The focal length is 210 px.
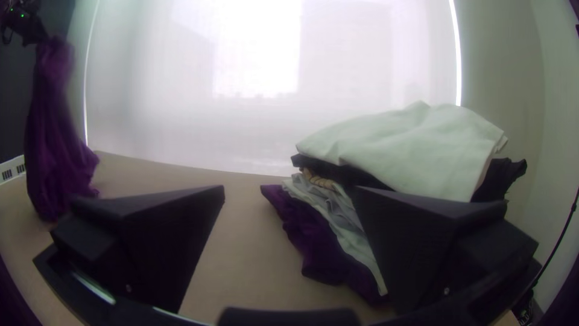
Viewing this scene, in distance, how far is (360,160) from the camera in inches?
7.51

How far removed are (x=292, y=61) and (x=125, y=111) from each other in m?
0.775

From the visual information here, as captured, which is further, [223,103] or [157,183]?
[223,103]

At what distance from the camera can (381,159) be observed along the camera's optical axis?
6.78 inches

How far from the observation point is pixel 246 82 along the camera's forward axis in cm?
66.2

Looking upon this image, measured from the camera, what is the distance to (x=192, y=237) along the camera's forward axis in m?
0.071

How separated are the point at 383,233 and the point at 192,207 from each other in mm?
80

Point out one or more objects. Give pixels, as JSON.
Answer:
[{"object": "t-shirt", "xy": [54, 139]}]

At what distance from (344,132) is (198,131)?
1.915 feet

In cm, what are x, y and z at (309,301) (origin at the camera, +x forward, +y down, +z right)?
(17.9, 18.3, 2.2)

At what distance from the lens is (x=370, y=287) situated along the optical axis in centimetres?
15.8

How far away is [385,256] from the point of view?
71mm

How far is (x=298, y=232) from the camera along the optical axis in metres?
0.290

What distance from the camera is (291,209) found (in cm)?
32.8

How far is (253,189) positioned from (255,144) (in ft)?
0.791

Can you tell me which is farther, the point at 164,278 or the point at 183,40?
the point at 183,40

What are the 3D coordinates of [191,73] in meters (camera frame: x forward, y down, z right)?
(0.671, -0.236, -0.360)
